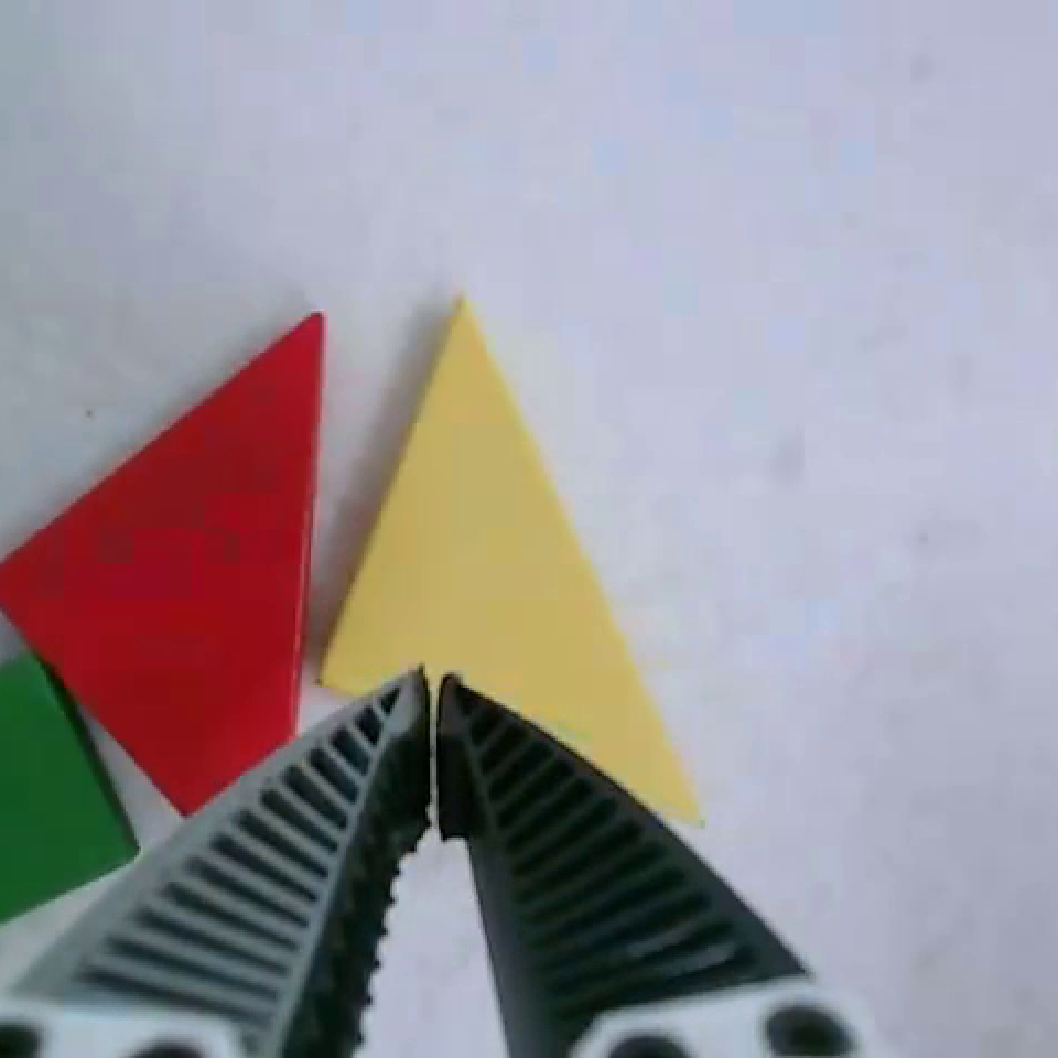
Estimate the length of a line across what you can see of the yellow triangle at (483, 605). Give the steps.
Real span ~ 4.4 cm
Endpoints: (322, 679), (587, 558)
Apparent span = sqrt((587 - 322)**2 + (679 - 558)**2) = 291 px
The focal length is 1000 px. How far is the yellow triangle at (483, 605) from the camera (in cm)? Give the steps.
Depth = focal length * real span / apparent span = 1000 * 4.4 / 291 = 15.1 cm
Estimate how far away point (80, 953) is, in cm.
8.5
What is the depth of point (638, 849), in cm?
9.7
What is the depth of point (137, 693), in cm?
14.7
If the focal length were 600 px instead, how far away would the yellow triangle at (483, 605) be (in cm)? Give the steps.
Depth = focal length * real span / apparent span = 600 * 4.4 / 291 = 9.1 cm
